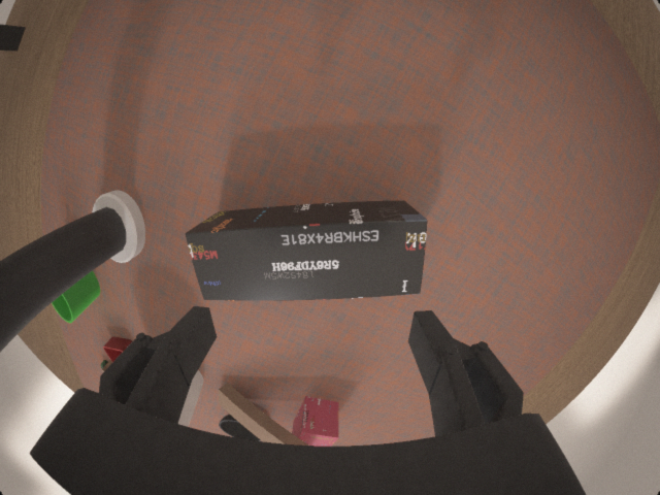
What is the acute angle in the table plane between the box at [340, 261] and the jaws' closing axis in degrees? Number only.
4
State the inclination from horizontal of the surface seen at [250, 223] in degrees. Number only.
90
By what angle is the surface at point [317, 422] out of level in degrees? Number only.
90
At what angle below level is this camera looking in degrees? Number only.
68
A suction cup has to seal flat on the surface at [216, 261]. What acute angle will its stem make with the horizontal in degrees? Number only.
90
